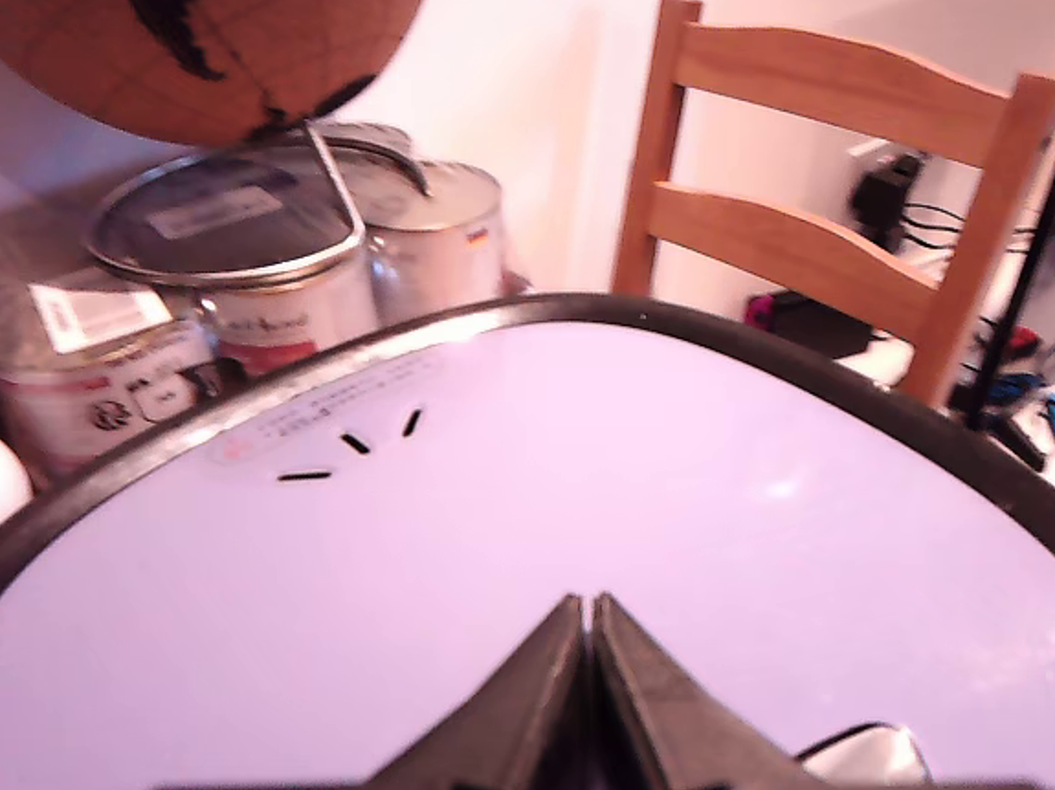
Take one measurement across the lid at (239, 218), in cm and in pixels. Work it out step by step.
True size ≈ 14.6 cm
Opposite edges: (91, 235), (339, 208)
Size in the image = √((339 − 91)² + (235 − 208)²) = 249 px
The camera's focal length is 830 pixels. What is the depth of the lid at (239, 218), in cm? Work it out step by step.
Distance = focal length × true size / size in the image = 830 × 14.6 / 249 = 48.7 cm
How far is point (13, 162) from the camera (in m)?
0.557
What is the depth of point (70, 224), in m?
0.528
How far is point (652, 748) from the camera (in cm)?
8.5
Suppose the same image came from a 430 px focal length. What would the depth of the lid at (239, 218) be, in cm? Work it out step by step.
Distance = focal length × true size / size in the image = 430 × 14.6 / 249 = 25.2 cm
